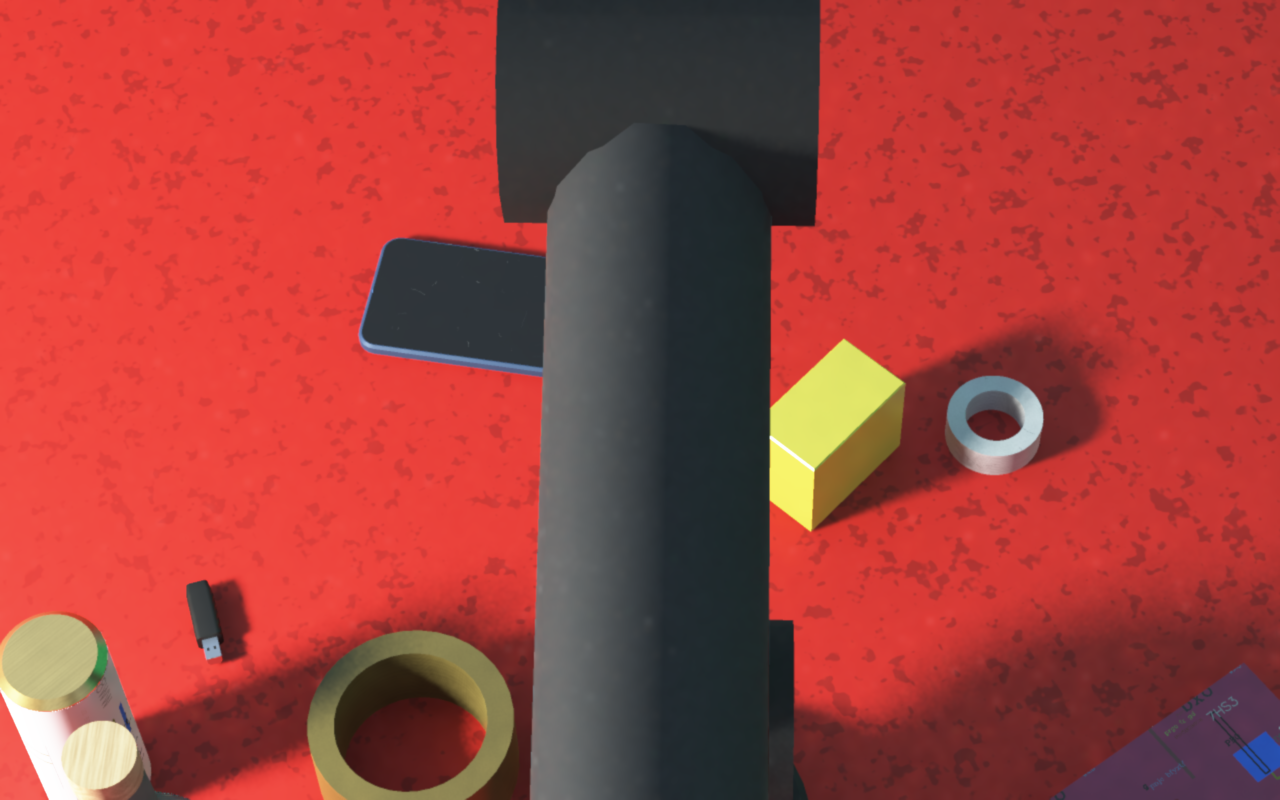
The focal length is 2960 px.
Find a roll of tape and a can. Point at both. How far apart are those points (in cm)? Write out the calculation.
Roll of tape: at (407, 677), depth: about 149.8 cm
Can: at (61, 689), depth: about 137.4 cm
Gap across the image: about 15.1 cm
Depth gap = 149.8 - 137.4 = 12.4 cm
Straight-line distance = sqrt(gap across the image^2 + depth gap^2) = sqrt(15.1^2 + 12.4^2) = 19.5 cm
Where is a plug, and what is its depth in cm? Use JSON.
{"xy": [205, 620], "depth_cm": 153.0}
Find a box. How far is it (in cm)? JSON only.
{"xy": [832, 432], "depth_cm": 152.5}
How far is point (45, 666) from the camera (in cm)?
138.1
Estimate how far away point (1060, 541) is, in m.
1.559
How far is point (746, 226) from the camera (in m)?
0.983
